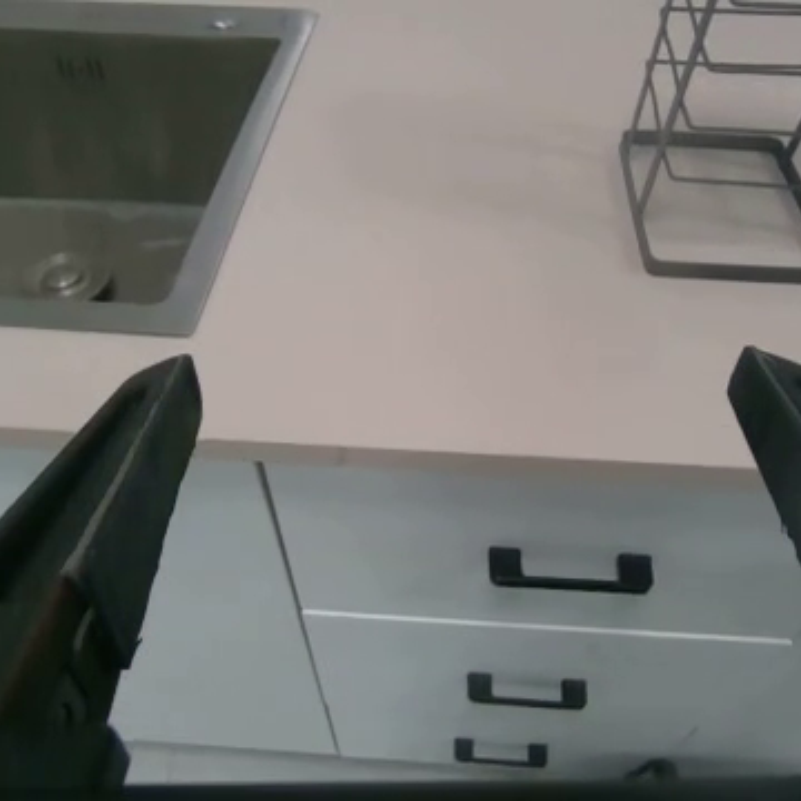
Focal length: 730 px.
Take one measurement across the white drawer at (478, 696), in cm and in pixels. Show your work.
True size ≈ 36.6 cm
Edges: (321, 686), (725, 712)
Apparent size = √((725 − 321)² + (712 − 686)²) = 405 px
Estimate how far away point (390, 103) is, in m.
0.523
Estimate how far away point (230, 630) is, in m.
0.544
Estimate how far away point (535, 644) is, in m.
0.545
